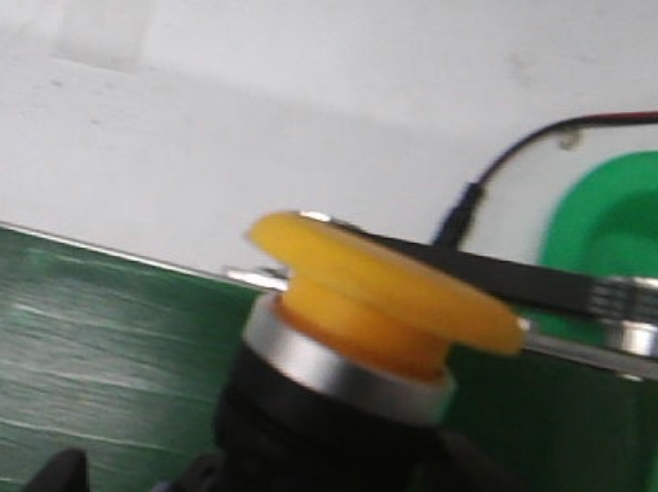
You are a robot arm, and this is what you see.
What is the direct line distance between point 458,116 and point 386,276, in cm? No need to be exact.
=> 21
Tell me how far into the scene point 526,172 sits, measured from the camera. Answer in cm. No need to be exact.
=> 30
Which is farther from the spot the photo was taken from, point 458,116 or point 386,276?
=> point 458,116
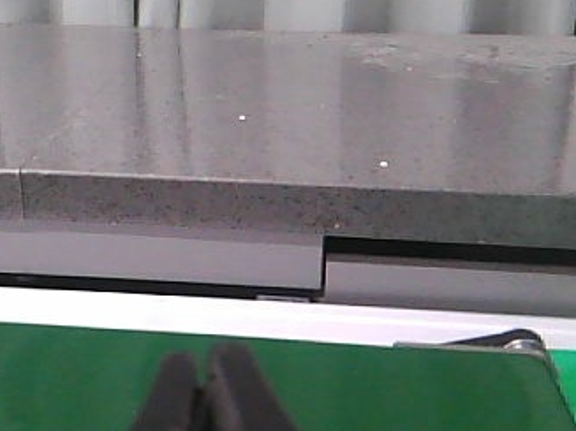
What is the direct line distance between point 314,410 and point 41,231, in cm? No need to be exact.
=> 32
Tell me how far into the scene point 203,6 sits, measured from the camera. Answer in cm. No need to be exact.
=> 123
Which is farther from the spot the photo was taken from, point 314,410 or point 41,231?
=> point 41,231
